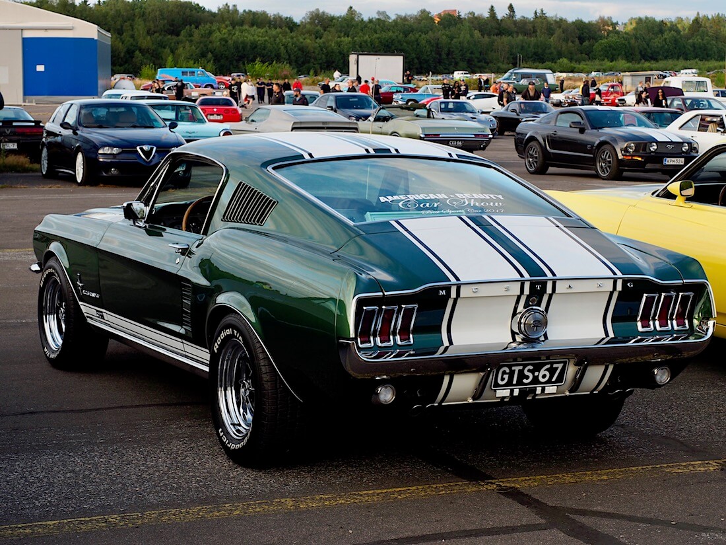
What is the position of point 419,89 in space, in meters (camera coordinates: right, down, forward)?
(3.31, -10.73, 65.44)

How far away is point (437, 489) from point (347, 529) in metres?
0.61

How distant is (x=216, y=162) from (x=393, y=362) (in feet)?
6.30

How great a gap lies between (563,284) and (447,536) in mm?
1146

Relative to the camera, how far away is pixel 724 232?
6977 mm

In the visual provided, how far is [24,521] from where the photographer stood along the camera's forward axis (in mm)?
4277

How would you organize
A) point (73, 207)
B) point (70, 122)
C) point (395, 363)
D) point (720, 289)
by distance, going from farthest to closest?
point (70, 122)
point (73, 207)
point (720, 289)
point (395, 363)

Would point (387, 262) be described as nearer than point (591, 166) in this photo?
Yes

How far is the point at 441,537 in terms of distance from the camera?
4.12 m

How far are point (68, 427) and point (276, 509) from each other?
1.67 metres

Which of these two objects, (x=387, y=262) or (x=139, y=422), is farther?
(x=139, y=422)

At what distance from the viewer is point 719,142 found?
7953mm

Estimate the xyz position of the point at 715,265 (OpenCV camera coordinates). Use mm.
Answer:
(2173, -45, 6863)

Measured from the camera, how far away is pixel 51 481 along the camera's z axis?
4762 mm

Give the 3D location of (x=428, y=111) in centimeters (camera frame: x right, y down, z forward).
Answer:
(172, -420, 2917)

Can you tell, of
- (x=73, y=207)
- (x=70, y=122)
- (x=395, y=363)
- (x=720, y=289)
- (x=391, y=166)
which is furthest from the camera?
(x=70, y=122)

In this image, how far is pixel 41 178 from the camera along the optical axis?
22.0m

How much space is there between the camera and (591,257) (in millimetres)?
4809

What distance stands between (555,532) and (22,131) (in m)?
21.9

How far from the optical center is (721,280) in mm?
6789

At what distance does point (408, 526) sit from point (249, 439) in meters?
0.95

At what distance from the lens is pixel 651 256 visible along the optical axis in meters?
5.13

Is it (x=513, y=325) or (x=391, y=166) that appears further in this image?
(x=391, y=166)
